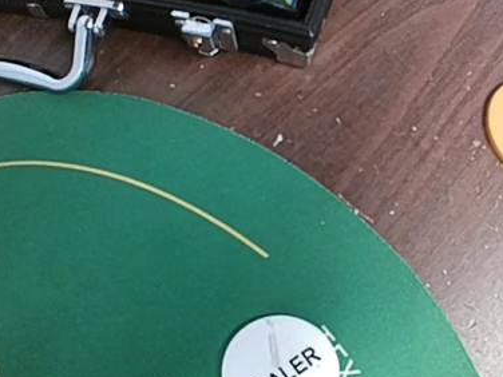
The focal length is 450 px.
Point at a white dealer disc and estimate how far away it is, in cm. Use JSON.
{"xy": [280, 362], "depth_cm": 17.6}
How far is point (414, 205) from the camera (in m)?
0.188
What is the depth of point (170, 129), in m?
0.186
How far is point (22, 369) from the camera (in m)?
0.174
